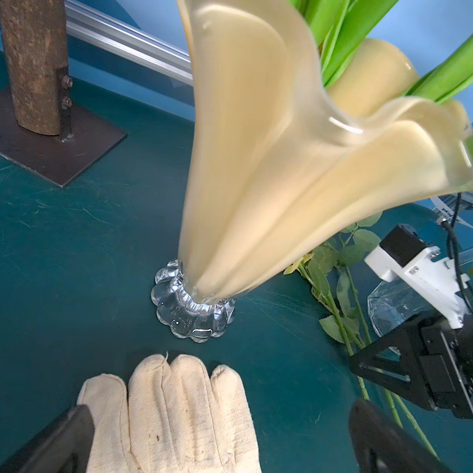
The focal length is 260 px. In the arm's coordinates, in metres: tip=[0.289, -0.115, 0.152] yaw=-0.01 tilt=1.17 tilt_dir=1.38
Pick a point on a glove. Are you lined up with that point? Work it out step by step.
Glove: at (177, 401)
Spot straight below the gripper: (152, 437)
Error right in the image ≈ 0.015 m
Error up in the image ≈ 0.023 m
Image right, in the arm's axes = (cos(yaw), sin(yaw)) = (cos(-0.01), sin(-0.01)) = (1.000, -0.010)
Image up, in the arm's axes = (-sin(yaw), cos(yaw)) = (0.010, 1.000)
Move = error right × image right + error up × image up = 0.015 × (1.000, -0.010) + 0.023 × (0.010, 1.000) = (0.015, 0.023) m
New position = tip + move = (0.289, -0.115) + (0.015, 0.023) = (0.304, -0.092) m
Distance to move = √(0.015² + 0.023²) = 0.027 m
Lined up (within 0.02 m)? 0.027 ≥ 0.02, so no
